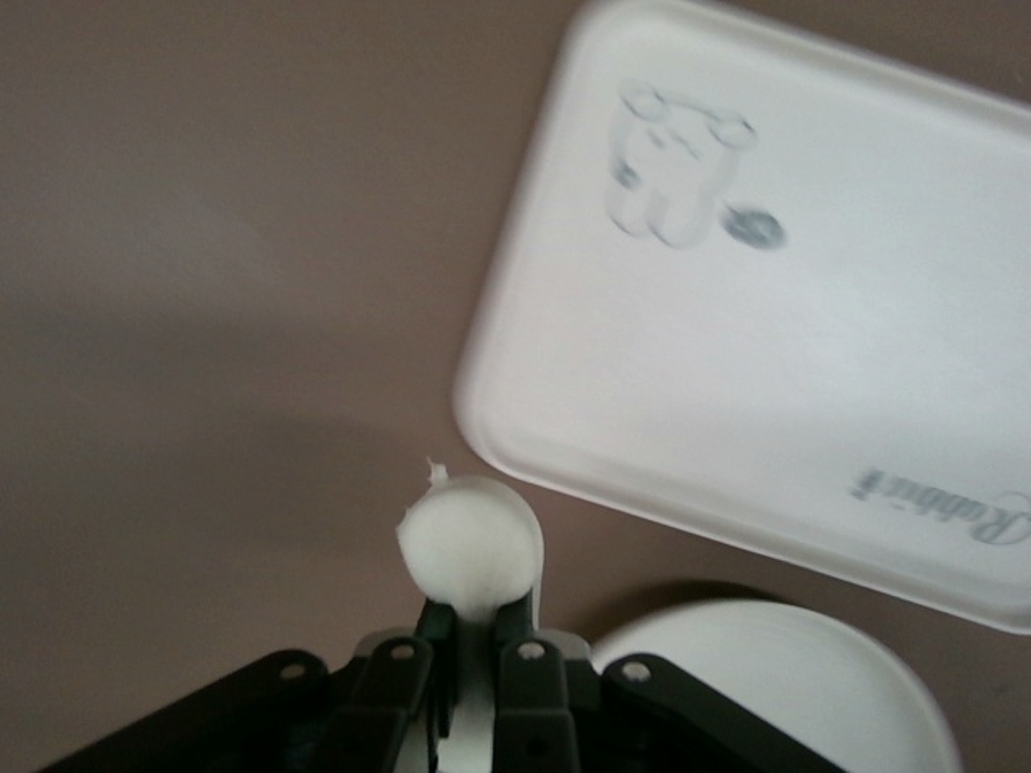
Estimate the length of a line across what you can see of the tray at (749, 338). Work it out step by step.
Physical size ~ 22.4 cm
Opposite edges: (732, 543), (881, 60)
Size in pixels = sqrt((881 - 732)**2 + (543 - 60)**2) = 505 px
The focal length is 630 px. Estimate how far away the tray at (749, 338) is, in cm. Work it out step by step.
Depth = focal length * physical size / size in pixels = 630 * 22.4 / 505 = 27.9 cm
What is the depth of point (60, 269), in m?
0.287
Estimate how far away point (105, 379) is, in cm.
29.2
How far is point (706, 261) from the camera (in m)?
0.278
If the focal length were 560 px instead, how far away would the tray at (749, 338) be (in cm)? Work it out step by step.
Depth = focal length * physical size / size in pixels = 560 * 22.4 / 505 = 24.8 cm
